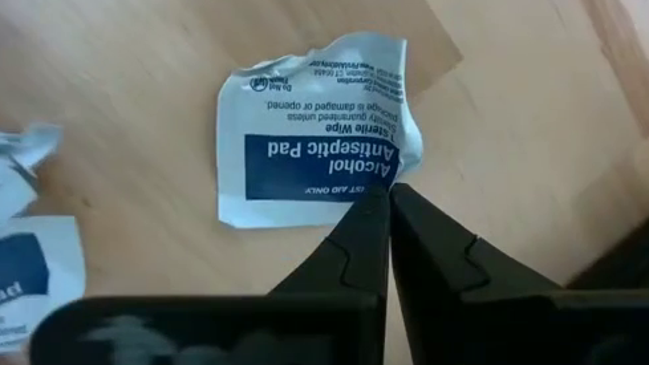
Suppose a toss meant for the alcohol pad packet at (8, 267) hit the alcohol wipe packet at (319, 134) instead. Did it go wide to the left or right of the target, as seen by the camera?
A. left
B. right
B
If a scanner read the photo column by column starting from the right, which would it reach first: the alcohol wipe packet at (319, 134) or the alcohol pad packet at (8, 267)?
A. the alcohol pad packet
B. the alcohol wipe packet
B
